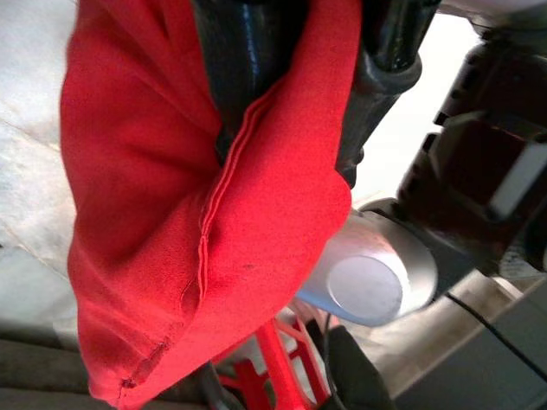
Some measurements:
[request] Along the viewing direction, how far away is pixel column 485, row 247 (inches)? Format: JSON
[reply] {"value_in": 8.0}
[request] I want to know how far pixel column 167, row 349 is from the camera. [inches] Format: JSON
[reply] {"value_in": 4.1}
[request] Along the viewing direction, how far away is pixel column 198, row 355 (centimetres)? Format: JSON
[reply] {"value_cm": 10.8}
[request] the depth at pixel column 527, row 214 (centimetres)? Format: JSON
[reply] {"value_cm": 18.2}
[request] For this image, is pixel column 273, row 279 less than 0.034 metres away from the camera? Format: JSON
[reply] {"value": false}
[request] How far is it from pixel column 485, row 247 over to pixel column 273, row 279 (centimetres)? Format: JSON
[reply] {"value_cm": 18.1}
